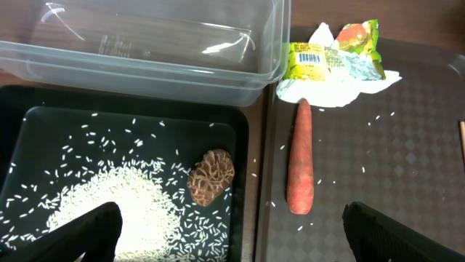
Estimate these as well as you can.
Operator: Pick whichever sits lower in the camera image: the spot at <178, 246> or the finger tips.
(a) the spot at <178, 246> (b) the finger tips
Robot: (a)
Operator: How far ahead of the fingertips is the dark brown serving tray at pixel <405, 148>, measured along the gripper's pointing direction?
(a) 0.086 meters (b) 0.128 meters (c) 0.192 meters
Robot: (c)
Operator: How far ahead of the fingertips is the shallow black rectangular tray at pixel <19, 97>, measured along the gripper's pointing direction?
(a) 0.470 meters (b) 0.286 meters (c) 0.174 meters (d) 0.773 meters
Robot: (c)
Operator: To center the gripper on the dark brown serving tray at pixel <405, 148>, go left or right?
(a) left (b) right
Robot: (b)
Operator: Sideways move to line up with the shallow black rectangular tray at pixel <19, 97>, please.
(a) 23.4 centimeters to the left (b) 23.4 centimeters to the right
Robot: (a)
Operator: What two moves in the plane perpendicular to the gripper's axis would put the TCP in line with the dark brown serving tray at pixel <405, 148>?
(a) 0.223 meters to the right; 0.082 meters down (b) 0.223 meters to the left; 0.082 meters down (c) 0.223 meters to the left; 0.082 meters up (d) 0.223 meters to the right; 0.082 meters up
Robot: (a)
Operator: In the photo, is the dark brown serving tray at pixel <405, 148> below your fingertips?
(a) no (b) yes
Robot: (a)
